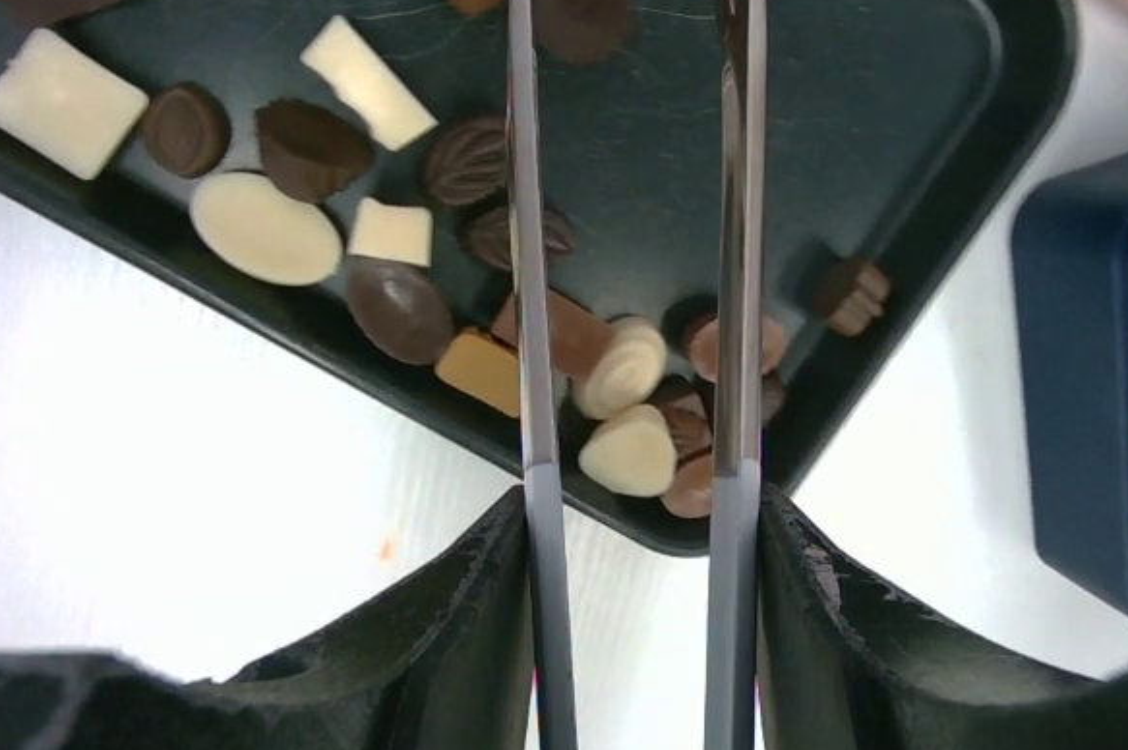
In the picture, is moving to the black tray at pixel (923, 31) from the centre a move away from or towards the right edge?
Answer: Towards
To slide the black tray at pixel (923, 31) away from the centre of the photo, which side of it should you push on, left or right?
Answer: Left
